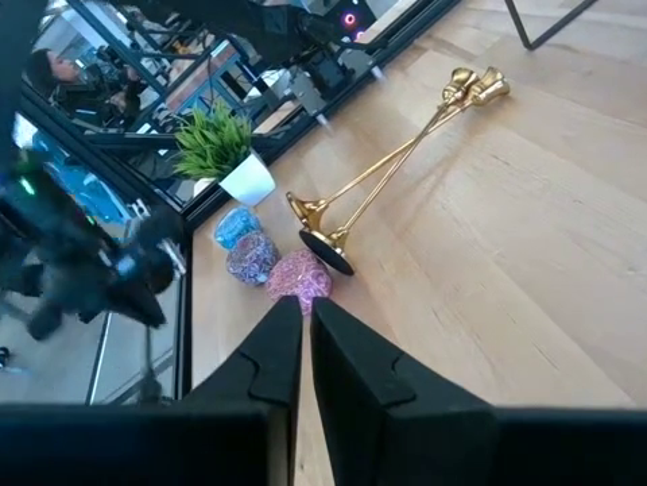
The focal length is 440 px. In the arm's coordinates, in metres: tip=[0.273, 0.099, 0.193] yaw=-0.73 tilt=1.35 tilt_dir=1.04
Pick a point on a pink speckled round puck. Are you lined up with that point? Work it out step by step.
Pink speckled round puck: at (301, 278)
Spot straight below the gripper: below the image
Error right in the image ≈ -0.120 m
Error up in the image ≈ 0.231 m
Image right, in the arm's axes = (cos(yaw), sin(yaw)) = (cos(-0.73), sin(-0.73)) = (0.745, -0.667)
Image up, in the arm's axes = (-sin(yaw), cos(yaw)) = (0.667, 0.745)
Move = error right * image right + error up * image up = -0.120 * (0.745, -0.667) + 0.231 * (0.667, 0.745) = (0.065, 0.252) m
Goal = tip + move = (0.273, 0.099) + (0.065, 0.252) = (0.338, 0.351) m
Length of the move = sqrt(0.065^2 + 0.252^2) = 0.260 m
Lined up (within 0.02 m)? 0.260 >= 0.02, so no
